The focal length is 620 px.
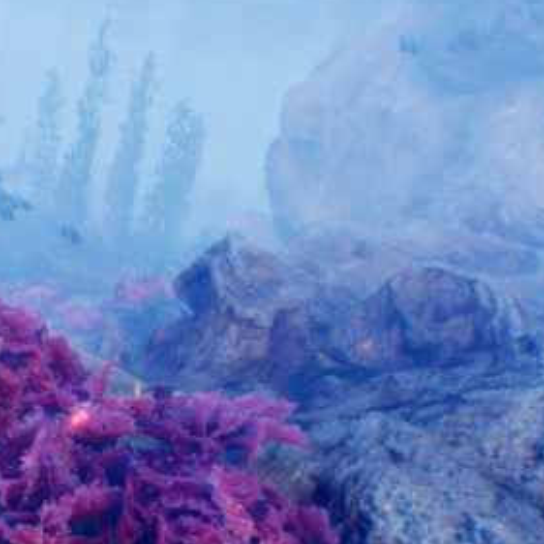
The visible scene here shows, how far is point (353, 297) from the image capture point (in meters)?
11.0

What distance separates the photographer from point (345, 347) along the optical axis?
8658 millimetres

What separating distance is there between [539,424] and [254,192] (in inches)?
1878

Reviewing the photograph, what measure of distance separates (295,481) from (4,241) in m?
19.1

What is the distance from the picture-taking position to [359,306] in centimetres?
895

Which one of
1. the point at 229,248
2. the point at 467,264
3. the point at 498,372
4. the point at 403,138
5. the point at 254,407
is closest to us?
the point at 254,407

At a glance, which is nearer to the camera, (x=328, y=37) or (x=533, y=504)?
(x=533, y=504)

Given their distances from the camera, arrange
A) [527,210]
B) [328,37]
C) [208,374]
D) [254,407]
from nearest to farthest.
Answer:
[254,407], [208,374], [527,210], [328,37]

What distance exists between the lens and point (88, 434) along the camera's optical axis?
4726 mm

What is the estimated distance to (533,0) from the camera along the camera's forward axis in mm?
20379

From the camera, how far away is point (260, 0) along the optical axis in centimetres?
3463

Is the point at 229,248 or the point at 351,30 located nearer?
the point at 229,248

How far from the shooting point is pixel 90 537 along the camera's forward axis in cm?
423

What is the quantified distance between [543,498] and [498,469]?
349 mm

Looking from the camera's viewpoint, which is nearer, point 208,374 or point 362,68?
point 208,374

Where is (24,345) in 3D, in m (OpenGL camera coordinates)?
(-2.04, -0.60, -4.78)

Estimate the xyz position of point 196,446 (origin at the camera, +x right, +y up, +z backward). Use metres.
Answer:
(-0.63, -1.46, -5.00)

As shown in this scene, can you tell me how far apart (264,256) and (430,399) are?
138 inches

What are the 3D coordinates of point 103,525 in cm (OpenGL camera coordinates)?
(-125, -191, -430)

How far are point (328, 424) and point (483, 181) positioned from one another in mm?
15413

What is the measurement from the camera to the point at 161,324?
1249 cm

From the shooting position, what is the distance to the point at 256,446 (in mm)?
5090

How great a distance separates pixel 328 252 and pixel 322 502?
25.0 ft
